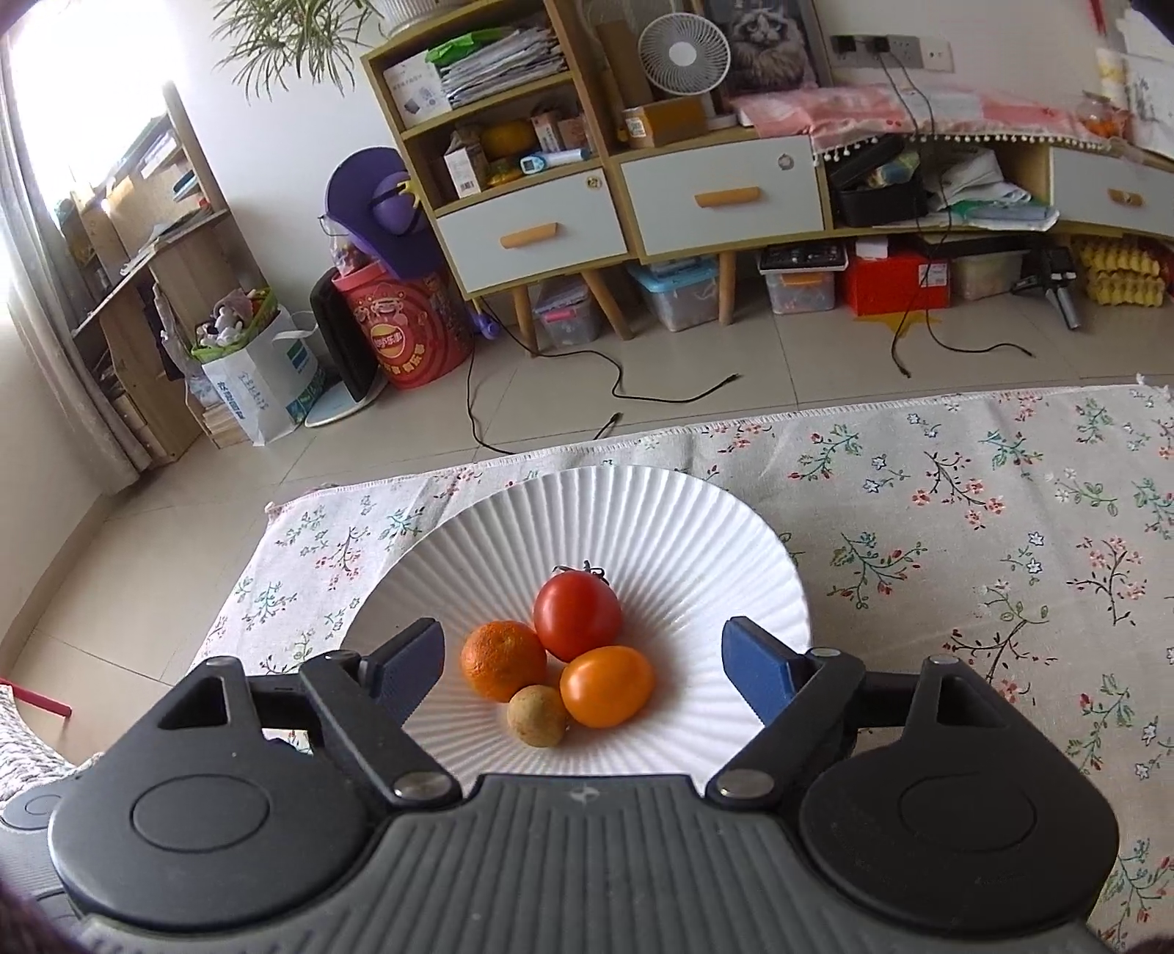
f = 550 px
Query: Image-space vertical direction needed to move the orange tomato at pixel (605, 684) onto the floral cloth at pixel (1004, 531): up or down?
Result: Up
Query: With respect to the orange tomato at pixel (605, 684), is the floral cloth at pixel (1004, 531) on the right or the left as seen in the photo?
Result: Right
Query: Imagine someone sliding the red tomato at pixel (577, 607) over to the floral cloth at pixel (1004, 531). Right or left, in the image?
Result: Right
Query: Is the orange tomato at pixel (605, 684) narrower than a width of 8 cm?
Result: Yes
